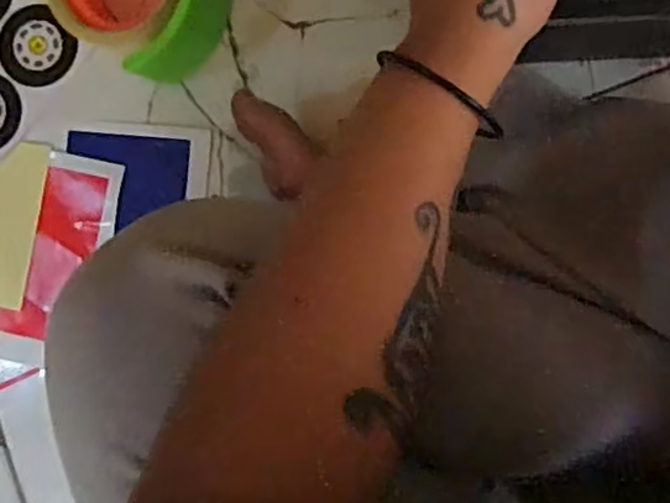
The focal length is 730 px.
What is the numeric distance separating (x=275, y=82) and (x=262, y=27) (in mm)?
38

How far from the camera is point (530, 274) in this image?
0.38m

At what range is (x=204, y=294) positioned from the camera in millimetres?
311

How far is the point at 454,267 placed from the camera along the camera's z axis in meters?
0.37

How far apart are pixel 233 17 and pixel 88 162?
5.64 inches

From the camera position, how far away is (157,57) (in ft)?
1.54

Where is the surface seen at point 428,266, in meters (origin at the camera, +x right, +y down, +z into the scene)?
(0.036, 0.005, 0.279)

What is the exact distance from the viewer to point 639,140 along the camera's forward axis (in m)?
0.40

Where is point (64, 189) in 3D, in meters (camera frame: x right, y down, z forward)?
(-0.184, -0.045, 0.526)

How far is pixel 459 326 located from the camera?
371 mm

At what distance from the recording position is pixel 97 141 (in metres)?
0.53

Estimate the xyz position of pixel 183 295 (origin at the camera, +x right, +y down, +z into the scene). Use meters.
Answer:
(-0.061, 0.017, 0.312)

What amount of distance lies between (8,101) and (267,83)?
0.19 metres

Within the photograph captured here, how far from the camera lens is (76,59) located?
1.719ft

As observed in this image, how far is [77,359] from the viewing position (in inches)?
13.48

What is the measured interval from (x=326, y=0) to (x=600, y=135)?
0.686 ft
